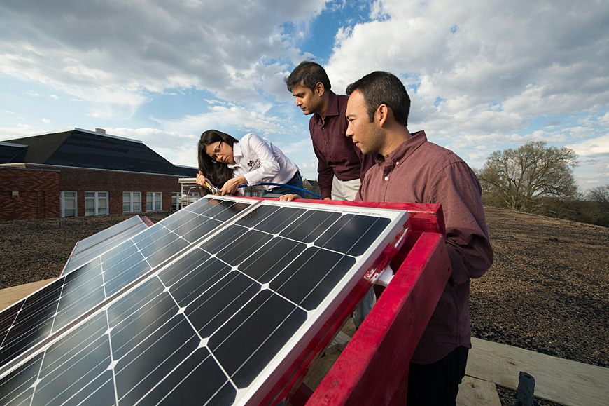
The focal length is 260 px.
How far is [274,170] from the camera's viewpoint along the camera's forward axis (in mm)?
3602

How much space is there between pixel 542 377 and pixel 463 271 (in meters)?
2.83

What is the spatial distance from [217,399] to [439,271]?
90cm

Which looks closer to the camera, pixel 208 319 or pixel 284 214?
pixel 208 319

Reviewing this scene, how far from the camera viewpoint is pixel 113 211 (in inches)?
1155

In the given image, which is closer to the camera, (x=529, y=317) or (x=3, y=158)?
(x=529, y=317)

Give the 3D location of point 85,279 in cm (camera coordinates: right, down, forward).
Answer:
(-206, 72, 242)

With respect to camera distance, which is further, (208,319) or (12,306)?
(12,306)

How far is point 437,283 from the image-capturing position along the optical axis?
1018mm

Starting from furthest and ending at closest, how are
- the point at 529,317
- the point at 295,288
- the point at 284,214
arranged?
the point at 529,317 → the point at 284,214 → the point at 295,288

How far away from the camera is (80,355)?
4.11ft

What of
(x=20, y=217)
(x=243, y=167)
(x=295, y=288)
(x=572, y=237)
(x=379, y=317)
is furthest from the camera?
(x=20, y=217)

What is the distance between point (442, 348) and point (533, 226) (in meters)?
22.0

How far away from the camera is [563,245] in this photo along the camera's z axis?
11570 mm

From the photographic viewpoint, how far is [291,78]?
3158 millimetres

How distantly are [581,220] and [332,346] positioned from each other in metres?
42.0

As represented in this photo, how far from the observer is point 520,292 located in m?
6.13

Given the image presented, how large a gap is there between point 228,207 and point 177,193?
1461 inches

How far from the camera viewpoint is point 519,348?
323 cm

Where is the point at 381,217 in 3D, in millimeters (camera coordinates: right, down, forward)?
(347, 66, 1158)

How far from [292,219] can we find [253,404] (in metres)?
1.03

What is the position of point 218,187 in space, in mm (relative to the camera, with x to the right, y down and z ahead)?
(-1515, -270, 4520)

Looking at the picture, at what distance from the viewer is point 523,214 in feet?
86.1
